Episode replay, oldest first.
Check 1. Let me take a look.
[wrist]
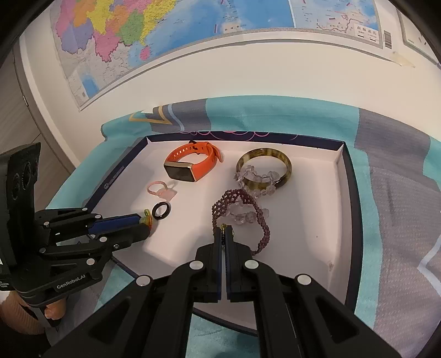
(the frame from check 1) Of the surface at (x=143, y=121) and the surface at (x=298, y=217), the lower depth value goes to the surface at (x=298, y=217).
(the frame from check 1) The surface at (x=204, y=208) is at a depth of 17.0 cm.
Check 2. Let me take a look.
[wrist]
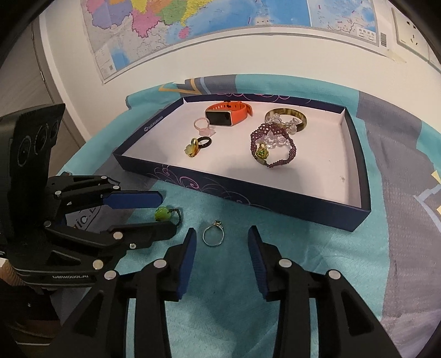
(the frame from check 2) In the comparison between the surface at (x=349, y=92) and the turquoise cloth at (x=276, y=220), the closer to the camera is the turquoise cloth at (x=276, y=220).
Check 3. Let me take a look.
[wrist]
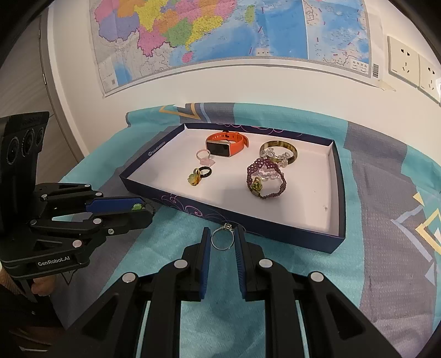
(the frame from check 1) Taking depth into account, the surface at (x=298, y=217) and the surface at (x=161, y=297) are 12.6 cm apart.
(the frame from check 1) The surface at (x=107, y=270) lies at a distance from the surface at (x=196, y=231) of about 11.9 cm.
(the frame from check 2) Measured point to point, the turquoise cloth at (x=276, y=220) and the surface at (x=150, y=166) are 13.7 cm apart.
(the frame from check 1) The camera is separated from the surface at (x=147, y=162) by 25.8 cm.
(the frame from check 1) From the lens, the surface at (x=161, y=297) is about 6.4 cm away.
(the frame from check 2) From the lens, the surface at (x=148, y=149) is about 24.0 cm away.
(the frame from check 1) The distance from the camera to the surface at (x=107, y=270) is 14.5 cm.
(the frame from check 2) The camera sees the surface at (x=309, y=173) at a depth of 15.4 cm.
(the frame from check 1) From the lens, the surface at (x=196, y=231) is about 15.5 cm away.
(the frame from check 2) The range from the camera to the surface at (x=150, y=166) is 17.1 cm.
